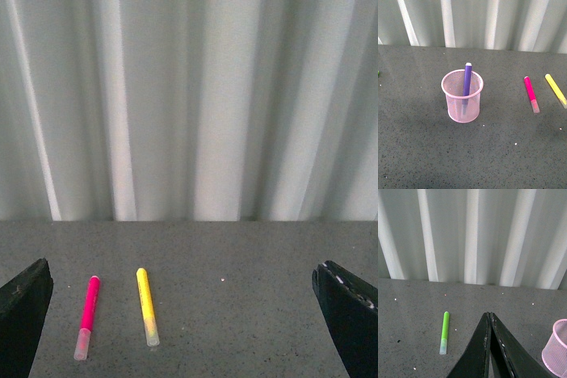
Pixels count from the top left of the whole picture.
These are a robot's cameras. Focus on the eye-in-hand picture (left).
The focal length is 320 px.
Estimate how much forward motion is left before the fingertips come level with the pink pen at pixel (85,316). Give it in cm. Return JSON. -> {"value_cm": 21.8}
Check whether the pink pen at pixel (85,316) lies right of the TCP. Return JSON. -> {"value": false}
